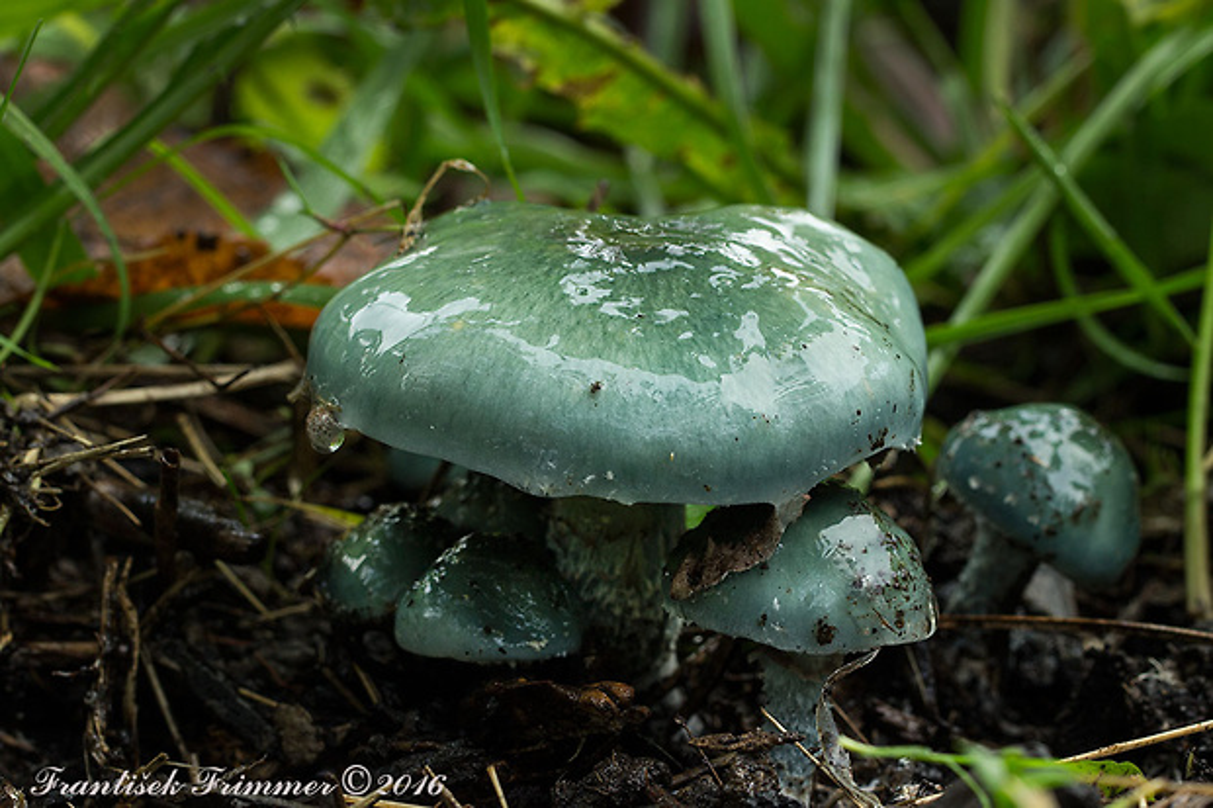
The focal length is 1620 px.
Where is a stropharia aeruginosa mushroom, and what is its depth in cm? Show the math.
Position in the image: (625, 368)
Opposite edges: (308, 368), (918, 368)
Apparent size = 918 - 308 = 610 px
Actual size ≈ 5.2 cm
Distance = focal length · actual size / apparent size = 1620 · 5.2 / 610 = 13.8 cm
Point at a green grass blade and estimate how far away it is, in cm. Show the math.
Position in the image: (1047, 314)
Opposite edges: (928, 339), (1204, 278)
Apparent size = √((1204 - 928)² + (339 - 278)²) = 283 px
Actual size ≈ 3.3 cm
Distance = focal length · actual size / apparent size = 1620 · 3.3 / 283 = 18.9 cm
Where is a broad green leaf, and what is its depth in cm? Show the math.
Position in the image: (345, 147)
Opposite edges: (276, 247), (421, 34)
Apparent size = √((421 - 276)² + (247 - 34)²) = 258 px
Actual size ≈ 3.4 cm
Distance = focal length · actual size / apparent size = 1620 · 3.4 / 258 = 21.3 cm
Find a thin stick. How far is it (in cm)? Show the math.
Position in the image: (175, 388)
Opposite edges: (20, 405), (298, 374)
Apparent size = √((298 - 20)² + (405 - 374)²) = 280 px
Actual size ≈ 3.3 cm
Distance = focal length · actual size / apparent size = 1620 · 3.3 / 280 = 19.1 cm
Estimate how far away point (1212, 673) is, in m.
0.165
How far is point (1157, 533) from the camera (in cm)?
20.1
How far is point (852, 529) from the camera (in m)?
0.142
